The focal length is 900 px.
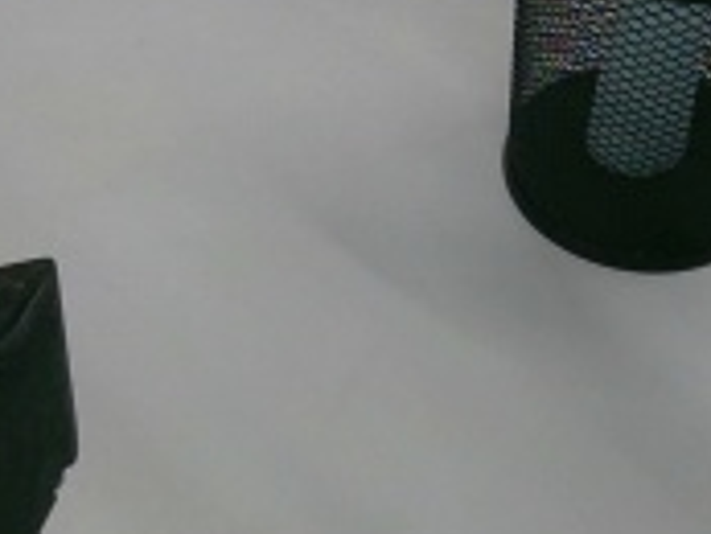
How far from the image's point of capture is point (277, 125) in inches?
11.78

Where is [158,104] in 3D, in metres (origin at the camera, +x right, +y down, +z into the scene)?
(-0.067, -0.056, 0.310)

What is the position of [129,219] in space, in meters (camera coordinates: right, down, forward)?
(-0.069, -0.015, 0.280)

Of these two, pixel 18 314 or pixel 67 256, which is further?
pixel 67 256

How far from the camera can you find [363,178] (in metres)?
0.281

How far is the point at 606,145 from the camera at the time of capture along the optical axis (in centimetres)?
22.0

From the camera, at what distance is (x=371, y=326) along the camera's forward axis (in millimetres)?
248

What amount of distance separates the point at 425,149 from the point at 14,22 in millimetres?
171

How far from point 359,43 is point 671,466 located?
7.23 inches

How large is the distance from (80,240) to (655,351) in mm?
171

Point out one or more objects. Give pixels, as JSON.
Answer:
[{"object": "black mesh cup", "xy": [692, 75]}]

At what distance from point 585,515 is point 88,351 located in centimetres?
13.9

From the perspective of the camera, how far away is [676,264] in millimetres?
247

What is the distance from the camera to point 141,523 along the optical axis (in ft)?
0.724

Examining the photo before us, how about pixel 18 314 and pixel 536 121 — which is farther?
pixel 536 121

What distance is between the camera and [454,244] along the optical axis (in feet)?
0.862

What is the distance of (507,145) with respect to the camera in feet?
0.877
